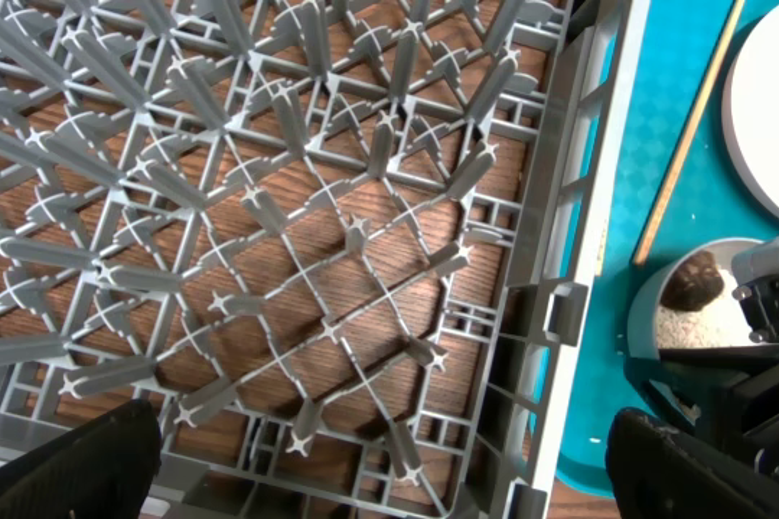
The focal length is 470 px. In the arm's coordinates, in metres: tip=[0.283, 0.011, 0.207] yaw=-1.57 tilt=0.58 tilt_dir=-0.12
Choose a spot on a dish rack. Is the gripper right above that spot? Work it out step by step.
Dish rack: pixel (254, 91)
Where the gripper would land: (357, 351)
Gap right in the picture ~ -0.069 m
Gap up in the picture ~ 0.165 m
Picture right, in the arm's axes = (cos(yaw), sin(yaw)) = (cos(-1.57), sin(-1.57)) = (0.001, -1.000)
Picture up, in the arm's axes = (-sin(yaw), cos(yaw)) = (1.000, 0.001)
Move = gap right * picture right + gap up * picture up = -0.069 * (0.001, -1.000) + 0.165 * (1.000, 0.001) = (0.165, 0.069) m
Target = tip + move = (0.283, 0.011) + (0.165, 0.069) = (0.448, 0.080) m
Length of the move = sqrt(0.165**2 + 0.069**2) = 0.179 m
Lined up (within 0.02 m)? 0.179 >= 0.02, so no
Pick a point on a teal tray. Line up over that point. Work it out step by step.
Teal tray: pixel (716, 211)
Where the gripper would land: (357, 351)
Gap right in the picture ~ 0.253 m
Gap up in the picture ~ 0.099 m
Picture right, in the arm's axes = (cos(yaw), sin(yaw)) = (cos(-1.57), sin(-1.57)) = (0.001, -1.000)
Picture up, in the arm's axes = (-sin(yaw), cos(yaw)) = (1.000, 0.001)
Move = gap right * picture right + gap up * picture up = 0.253 * (0.001, -1.000) + 0.099 * (1.000, 0.001) = (0.099, -0.253) m
Target = tip + move = (0.283, 0.011) + (0.099, -0.253) = (0.382, -0.242) m
Length of the move = sqrt(0.099**2 + (-0.253)**2) = 0.272 m
Lined up before moving (within 0.02 m)? 0.272 >= 0.02, so no
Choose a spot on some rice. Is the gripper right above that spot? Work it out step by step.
Rice: pixel (709, 329)
Where the gripper would land: (357, 351)
Gap right in the picture ~ 0.237 m
Gap up in the picture ~ 0.016 m
Picture right, in the arm's axes = (cos(yaw), sin(yaw)) = (cos(-1.57), sin(-1.57)) = (0.001, -1.000)
Picture up, in the arm's axes = (-sin(yaw), cos(yaw)) = (1.000, 0.001)
Move = gap right * picture right + gap up * picture up = 0.237 * (0.001, -1.000) + 0.016 * (1.000, 0.001) = (0.016, -0.237) m
Target = tip + move = (0.283, 0.011) + (0.016, -0.237) = (0.299, -0.226) m
Length of the move = sqrt(0.016**2 + (-0.237)**2) = 0.238 m
Lined up (within 0.02 m)? 0.238 >= 0.02, so no
